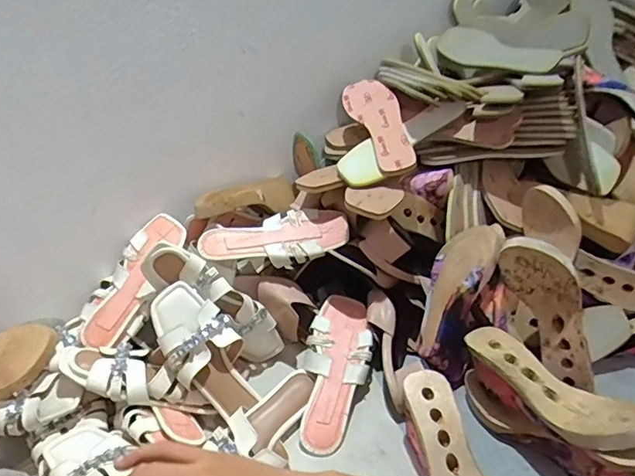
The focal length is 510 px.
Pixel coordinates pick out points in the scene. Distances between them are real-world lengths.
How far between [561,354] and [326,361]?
0.321m

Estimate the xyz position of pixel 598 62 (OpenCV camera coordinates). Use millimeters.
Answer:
(523, -326, 985)

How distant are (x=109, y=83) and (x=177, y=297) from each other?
317 mm

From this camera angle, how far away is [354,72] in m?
0.952

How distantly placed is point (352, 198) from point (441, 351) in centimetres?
25.2

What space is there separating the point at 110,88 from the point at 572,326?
709 millimetres

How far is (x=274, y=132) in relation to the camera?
0.901 metres

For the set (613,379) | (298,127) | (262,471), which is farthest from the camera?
(298,127)

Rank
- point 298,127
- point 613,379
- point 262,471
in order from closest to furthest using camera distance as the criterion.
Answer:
point 262,471, point 613,379, point 298,127

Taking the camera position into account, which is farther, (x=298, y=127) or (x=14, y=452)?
(x=298, y=127)

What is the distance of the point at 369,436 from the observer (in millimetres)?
681

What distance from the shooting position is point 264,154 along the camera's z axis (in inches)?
35.71

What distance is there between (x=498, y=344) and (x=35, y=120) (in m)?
0.684

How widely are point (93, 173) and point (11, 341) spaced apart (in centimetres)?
26.0

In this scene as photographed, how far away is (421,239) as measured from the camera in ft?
2.783

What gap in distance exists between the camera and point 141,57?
720 millimetres

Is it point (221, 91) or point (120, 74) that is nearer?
point (120, 74)

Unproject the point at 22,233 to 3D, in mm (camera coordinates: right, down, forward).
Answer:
(-412, -6, 696)

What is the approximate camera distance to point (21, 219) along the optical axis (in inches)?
27.12

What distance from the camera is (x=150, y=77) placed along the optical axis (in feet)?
2.428

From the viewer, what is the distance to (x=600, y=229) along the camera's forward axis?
84.0cm

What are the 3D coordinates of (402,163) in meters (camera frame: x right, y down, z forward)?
(0.132, -0.116, 0.802)

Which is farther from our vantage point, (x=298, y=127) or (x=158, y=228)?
(x=298, y=127)
